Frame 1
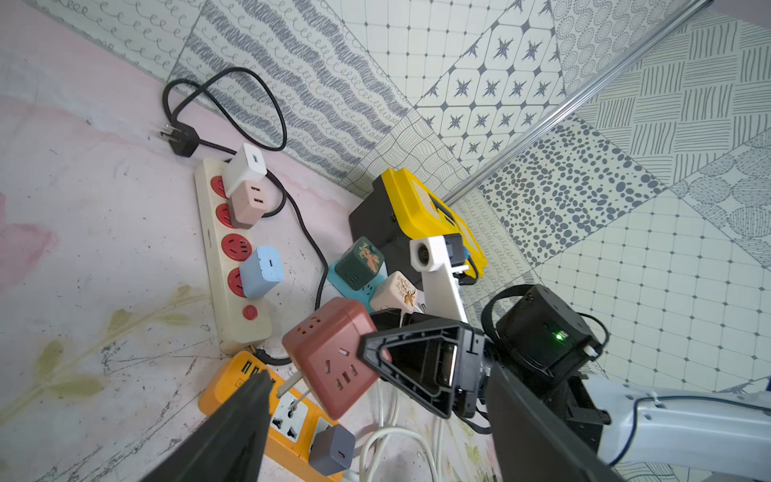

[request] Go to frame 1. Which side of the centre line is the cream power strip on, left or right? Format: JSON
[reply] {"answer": "left"}
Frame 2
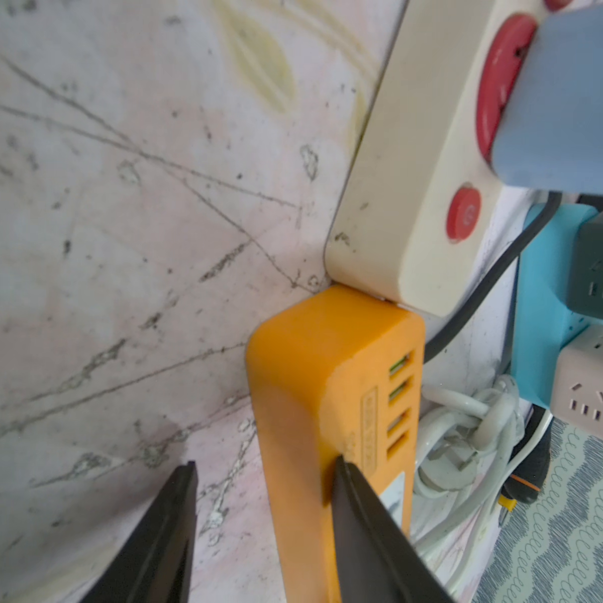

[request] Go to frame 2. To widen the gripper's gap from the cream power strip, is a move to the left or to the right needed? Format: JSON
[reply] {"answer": "left"}
